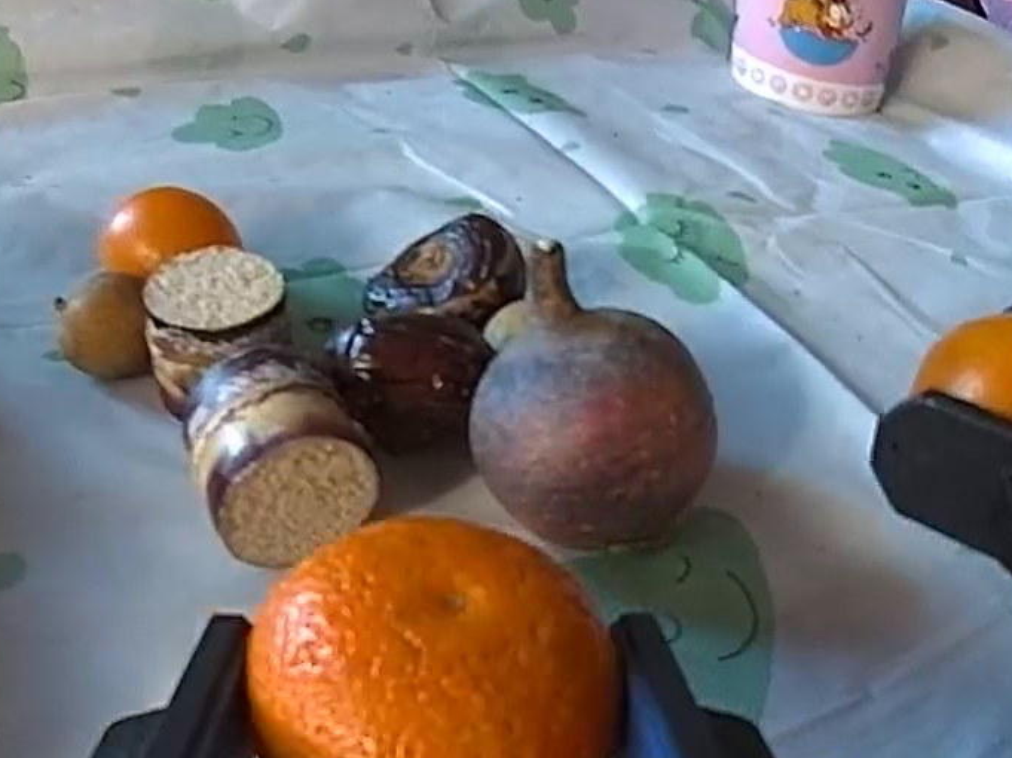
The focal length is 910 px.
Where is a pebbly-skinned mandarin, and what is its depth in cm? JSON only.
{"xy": [436, 693], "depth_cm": 9.1}
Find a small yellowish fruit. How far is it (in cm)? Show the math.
Location: (104, 324)
Edge pixels: (99, 269), (104, 381)
Apparent size = sqrt((104 - 99)^2 + (381 - 269)^2) = 112 px
Actual size: about 2.7 cm
Distance from the camera = focal length * actual size / apparent size = 910 * 2.7 / 112 = 21.9 cm
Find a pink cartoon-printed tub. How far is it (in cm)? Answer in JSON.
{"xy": [822, 31], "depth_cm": 38.6}
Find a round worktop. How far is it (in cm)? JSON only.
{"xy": [978, 225], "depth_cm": 32.0}
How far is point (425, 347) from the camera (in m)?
0.18
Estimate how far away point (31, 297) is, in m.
0.24
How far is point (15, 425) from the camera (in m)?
0.20
